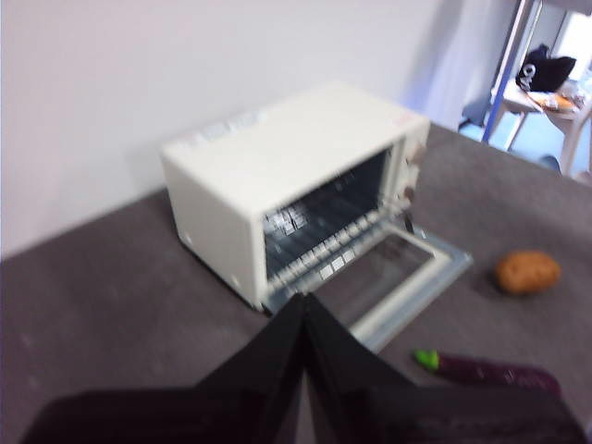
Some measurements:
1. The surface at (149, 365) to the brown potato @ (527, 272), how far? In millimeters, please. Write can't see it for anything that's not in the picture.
545
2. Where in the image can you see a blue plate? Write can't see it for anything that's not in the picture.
can't see it
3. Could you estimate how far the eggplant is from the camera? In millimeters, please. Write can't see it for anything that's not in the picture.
515
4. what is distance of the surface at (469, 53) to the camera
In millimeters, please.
1521
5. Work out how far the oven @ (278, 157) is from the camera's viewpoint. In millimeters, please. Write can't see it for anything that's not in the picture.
559
